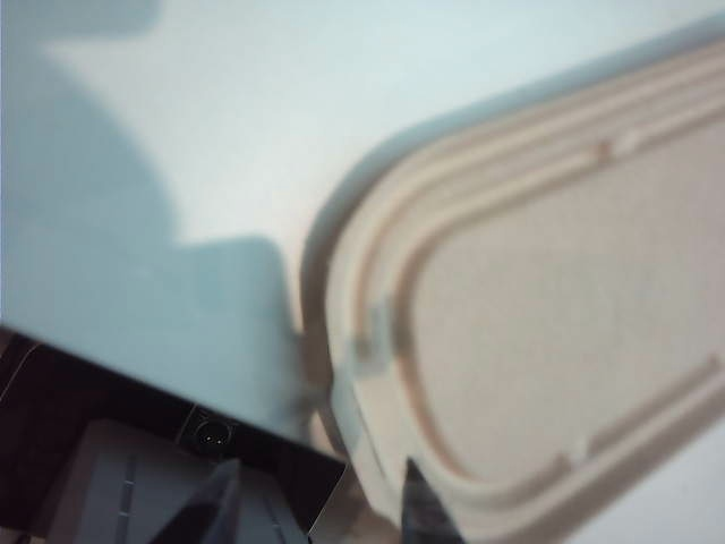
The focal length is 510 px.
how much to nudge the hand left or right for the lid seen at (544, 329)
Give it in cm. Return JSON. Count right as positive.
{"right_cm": 6.1}

